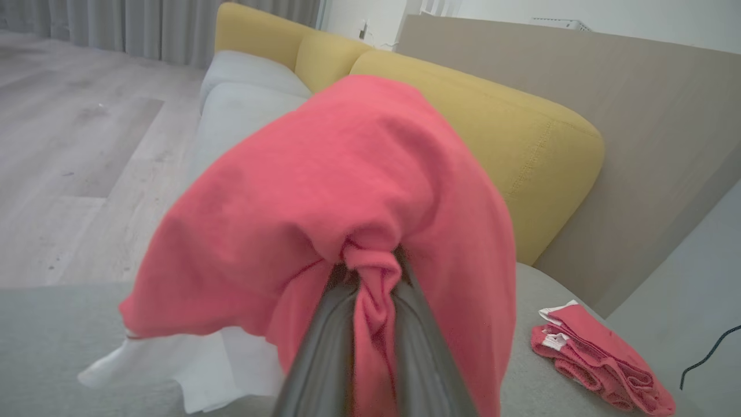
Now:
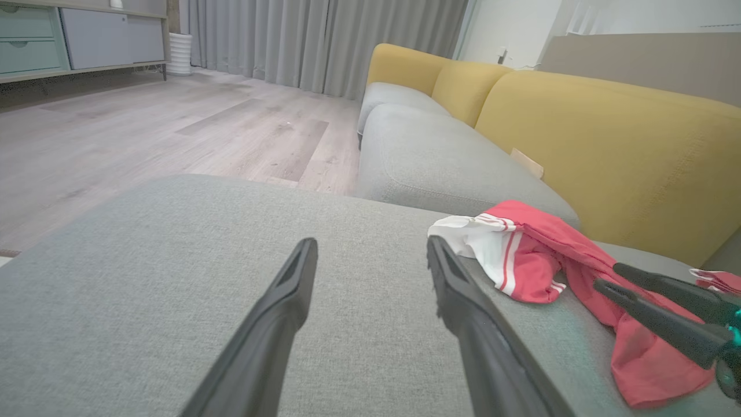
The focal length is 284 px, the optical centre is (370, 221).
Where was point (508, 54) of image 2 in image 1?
[368, 29]
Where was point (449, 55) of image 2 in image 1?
[312, 23]
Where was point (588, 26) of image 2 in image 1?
[439, 6]
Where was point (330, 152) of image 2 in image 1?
[163, 145]
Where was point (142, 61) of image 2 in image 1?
out of view
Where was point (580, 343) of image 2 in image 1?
out of view
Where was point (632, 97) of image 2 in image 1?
[478, 94]
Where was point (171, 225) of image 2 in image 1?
out of view
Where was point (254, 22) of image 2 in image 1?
out of view
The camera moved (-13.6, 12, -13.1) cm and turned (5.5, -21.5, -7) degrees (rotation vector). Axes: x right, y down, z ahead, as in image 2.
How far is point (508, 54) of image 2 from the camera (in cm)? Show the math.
Match in image 1: (368, 29)
Lens distortion: small
Without the rotation = (368, 29) rotated by (-5.5, 21.5, 7) degrees = (499, 60)
Disparity in x = 499 - 508 = -9 px, too small to triangulate
Depth by eye ≈ 198.1 cm
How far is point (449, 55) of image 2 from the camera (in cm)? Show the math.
Match in image 1: (312, 23)
Lens distortion: small
Without the rotation = (312, 23) rotated by (-5.5, 21.5, 7) degrees = (442, 61)
Disparity in x = 442 - 449 = -7 px, too small to triangulate
Depth by eye ≈ 329.7 cm
